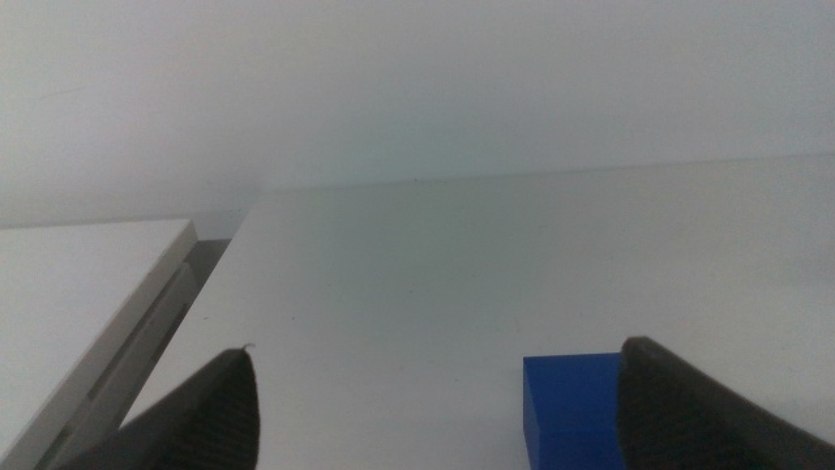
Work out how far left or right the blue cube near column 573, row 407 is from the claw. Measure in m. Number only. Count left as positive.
-0.068

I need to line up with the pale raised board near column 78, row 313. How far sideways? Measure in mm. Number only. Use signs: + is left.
267

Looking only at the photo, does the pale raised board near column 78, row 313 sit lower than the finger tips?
no

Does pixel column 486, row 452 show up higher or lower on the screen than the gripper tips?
lower

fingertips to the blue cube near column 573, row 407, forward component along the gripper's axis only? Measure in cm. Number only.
12.7

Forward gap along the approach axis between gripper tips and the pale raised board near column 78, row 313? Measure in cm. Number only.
31.1

